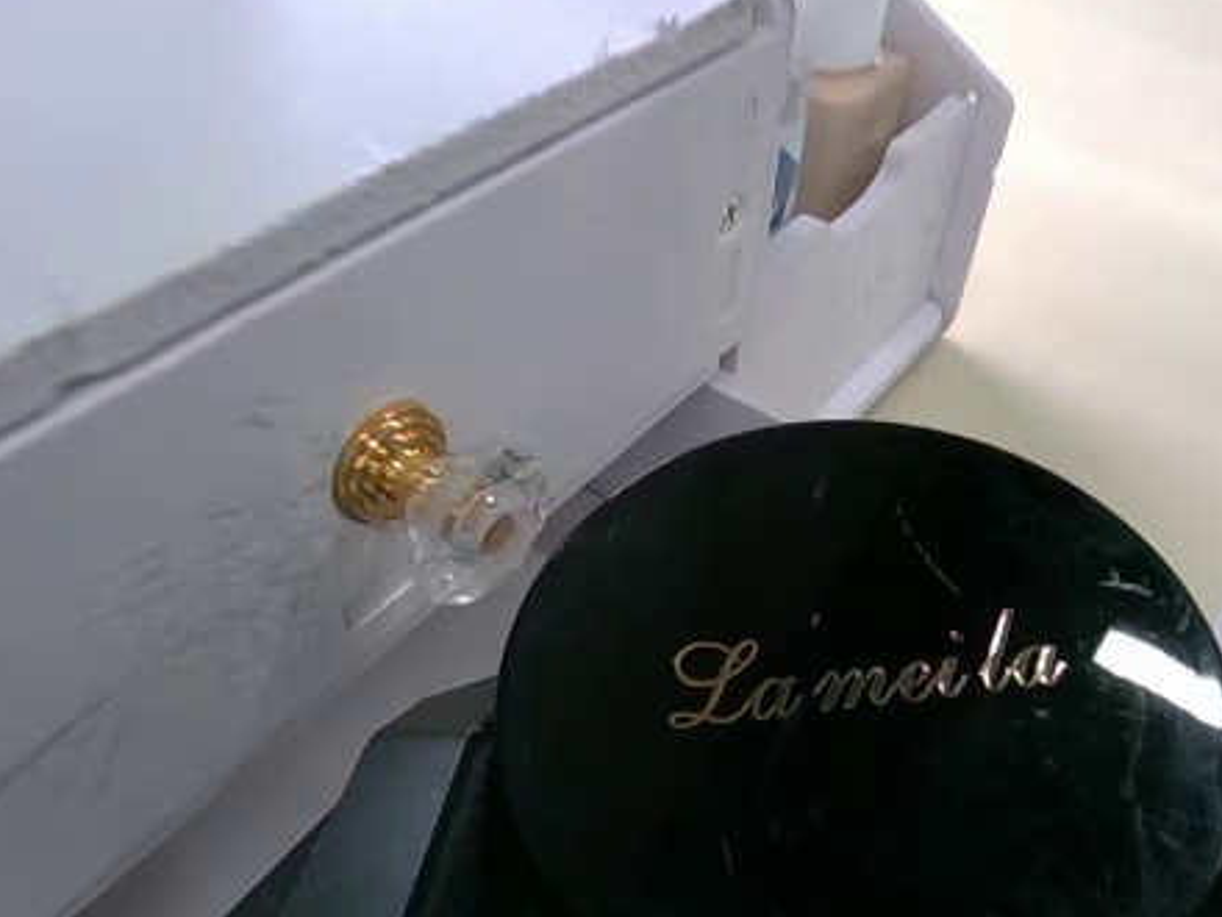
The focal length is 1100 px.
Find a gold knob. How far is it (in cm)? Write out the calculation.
Pixel: (395, 457)
Endpoints: (340, 513), (433, 413)
Size in the image = √((433 - 340)² + (513 - 413)²) = 137 px
True size ≈ 1.4 cm
Depth = focal length · true size / size in the image = 1100 · 1.4 / 137 = 11.2 cm
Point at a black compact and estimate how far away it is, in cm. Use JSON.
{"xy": [865, 757], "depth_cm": 7.1}
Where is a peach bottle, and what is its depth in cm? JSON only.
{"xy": [854, 87], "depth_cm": 22.3}
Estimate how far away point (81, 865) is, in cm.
9.9
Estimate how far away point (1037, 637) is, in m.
0.076
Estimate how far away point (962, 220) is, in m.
0.260
